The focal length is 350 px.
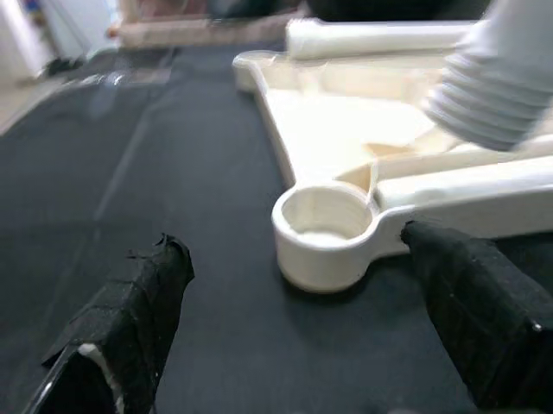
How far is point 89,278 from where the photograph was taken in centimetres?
20.5

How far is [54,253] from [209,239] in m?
0.098

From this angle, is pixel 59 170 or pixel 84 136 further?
pixel 84 136

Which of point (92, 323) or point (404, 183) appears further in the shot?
point (404, 183)

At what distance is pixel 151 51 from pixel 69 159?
471 mm

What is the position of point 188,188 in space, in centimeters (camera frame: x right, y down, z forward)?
(-7.5, -1.5, 28.4)

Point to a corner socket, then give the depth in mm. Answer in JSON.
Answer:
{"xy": [324, 228], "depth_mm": 225}

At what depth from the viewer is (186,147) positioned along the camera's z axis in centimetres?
34.2

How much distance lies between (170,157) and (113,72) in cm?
33.8

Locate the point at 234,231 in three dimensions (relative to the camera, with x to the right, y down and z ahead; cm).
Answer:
(-3.2, 1.7, 23.9)

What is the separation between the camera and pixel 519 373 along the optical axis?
0.063m

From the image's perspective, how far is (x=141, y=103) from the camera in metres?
0.442

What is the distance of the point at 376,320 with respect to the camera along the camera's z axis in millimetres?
180

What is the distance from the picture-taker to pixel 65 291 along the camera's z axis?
19.7 cm

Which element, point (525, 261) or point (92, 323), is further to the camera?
point (525, 261)

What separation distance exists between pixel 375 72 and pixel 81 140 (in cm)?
32.5

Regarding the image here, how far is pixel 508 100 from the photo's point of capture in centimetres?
15.9

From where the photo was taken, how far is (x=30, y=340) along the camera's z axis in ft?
0.566
